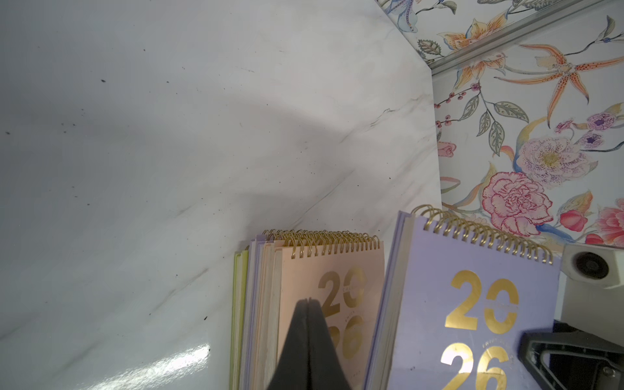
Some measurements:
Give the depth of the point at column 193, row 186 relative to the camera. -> approx. 18.9 centimeters
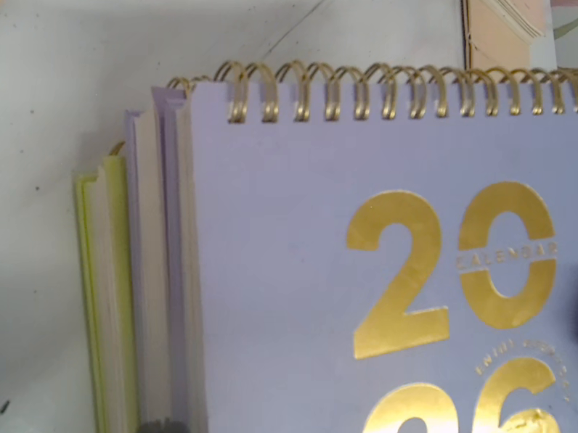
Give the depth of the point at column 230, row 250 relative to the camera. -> approx. 10.2 centimeters
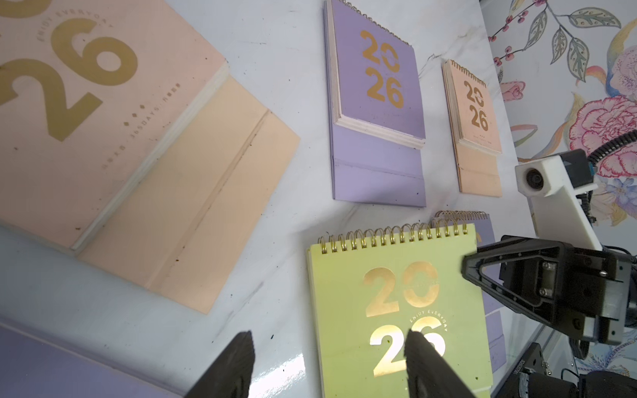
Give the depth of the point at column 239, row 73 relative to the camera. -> approx. 21.8 centimeters
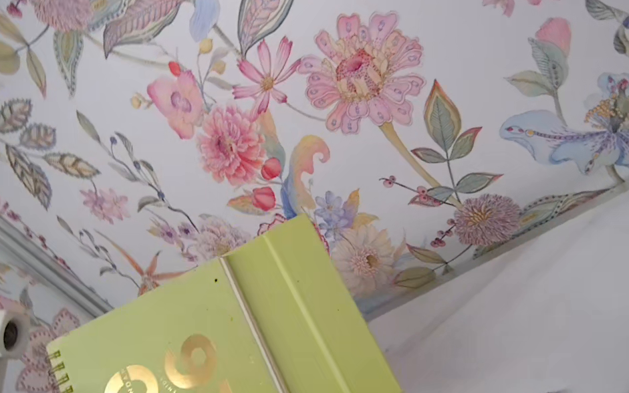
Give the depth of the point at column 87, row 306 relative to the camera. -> approx. 90.8 centimeters
